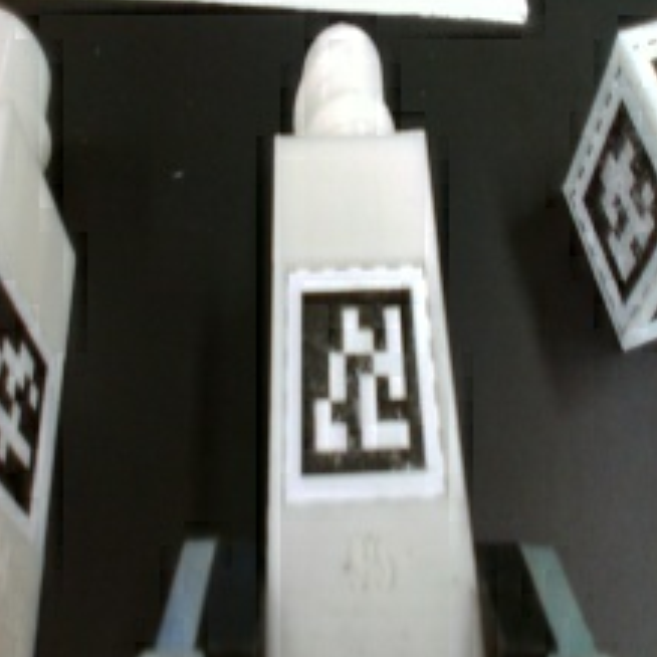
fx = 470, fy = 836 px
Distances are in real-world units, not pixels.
Distance (pixel (215, 82), pixel (16, 218)) = 62 mm
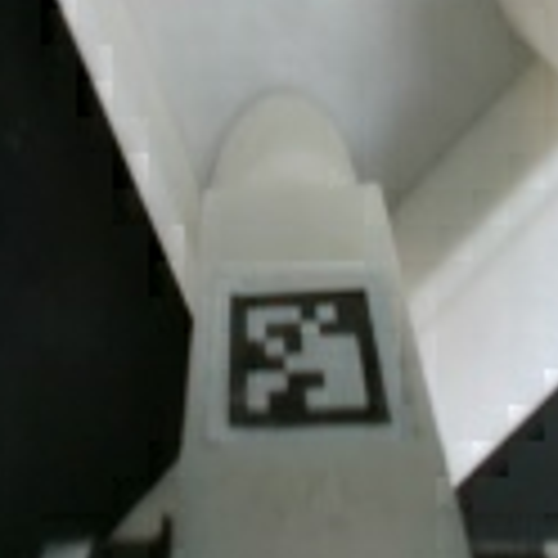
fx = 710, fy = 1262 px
Distance (pixel (51, 294), pixel (96, 24)) = 50 mm
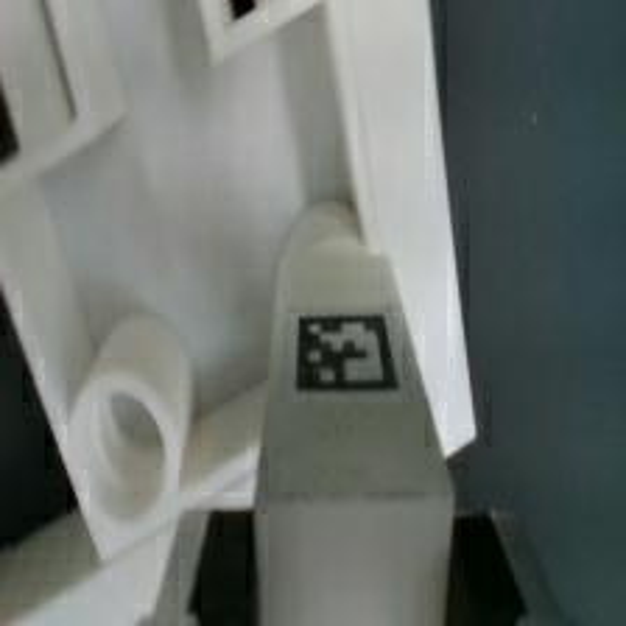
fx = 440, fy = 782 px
Distance (pixel (339, 454), pixel (512, 423)) = 133 mm
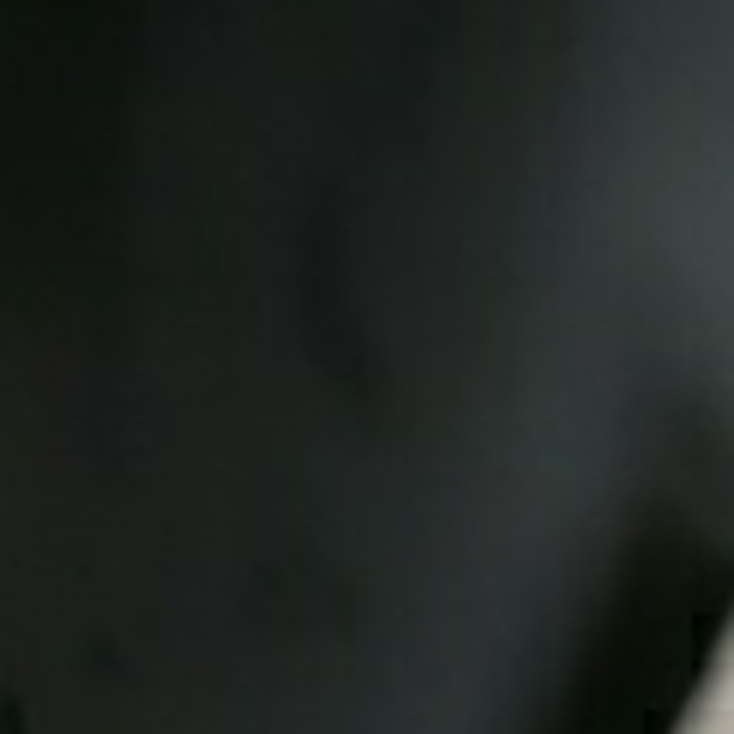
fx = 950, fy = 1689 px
Distance (pixel (412, 460), pixel (357, 9)) = 44 mm
